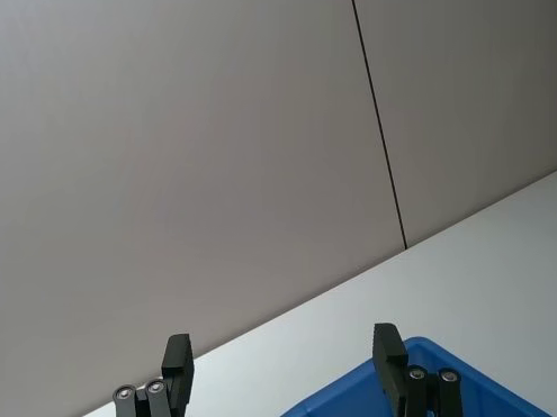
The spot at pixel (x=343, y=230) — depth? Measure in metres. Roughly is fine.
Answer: About 0.64 m from the camera.
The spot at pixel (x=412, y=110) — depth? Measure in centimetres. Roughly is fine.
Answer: The spot at pixel (x=412, y=110) sits about 65 cm away.
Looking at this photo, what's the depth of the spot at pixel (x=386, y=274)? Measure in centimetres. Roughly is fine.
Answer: Around 64 cm.
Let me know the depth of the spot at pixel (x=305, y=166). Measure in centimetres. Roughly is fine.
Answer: Maybe 59 cm.
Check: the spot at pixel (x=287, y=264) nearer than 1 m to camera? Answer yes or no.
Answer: yes
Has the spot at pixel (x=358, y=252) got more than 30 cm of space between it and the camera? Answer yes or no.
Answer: yes
